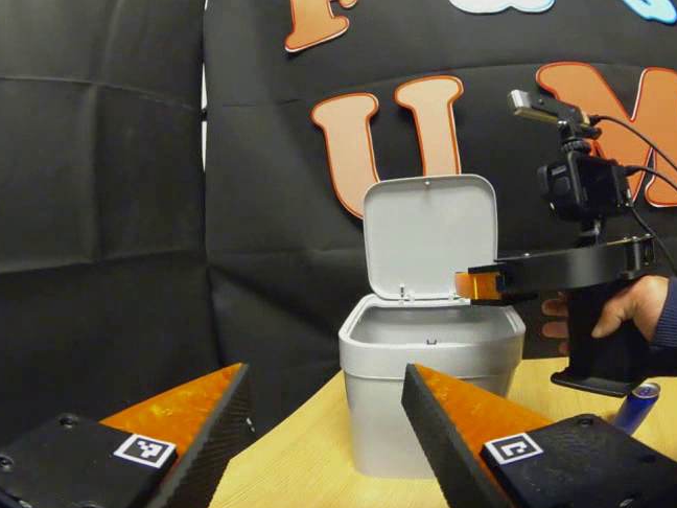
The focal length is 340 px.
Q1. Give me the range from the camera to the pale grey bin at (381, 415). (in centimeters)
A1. About 39.8cm.

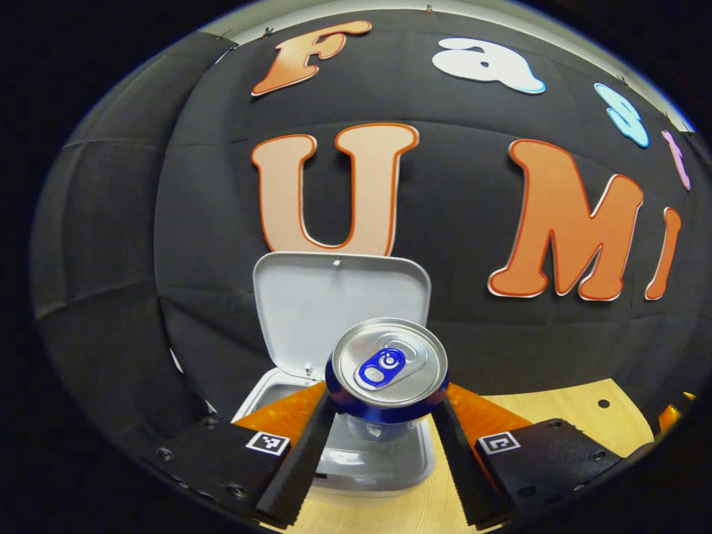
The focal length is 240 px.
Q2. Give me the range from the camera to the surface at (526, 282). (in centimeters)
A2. About 34.6cm.

